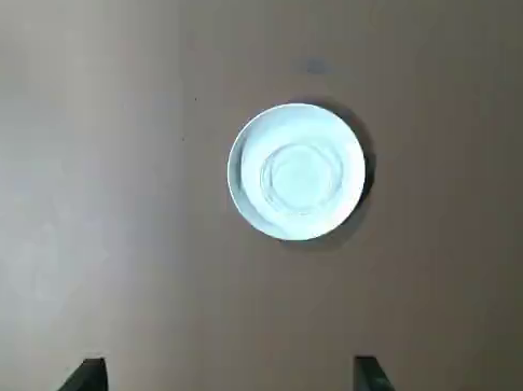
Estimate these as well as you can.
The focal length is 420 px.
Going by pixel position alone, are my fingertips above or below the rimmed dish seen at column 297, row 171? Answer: Below.
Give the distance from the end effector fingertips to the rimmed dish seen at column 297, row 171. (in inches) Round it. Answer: 17 in.
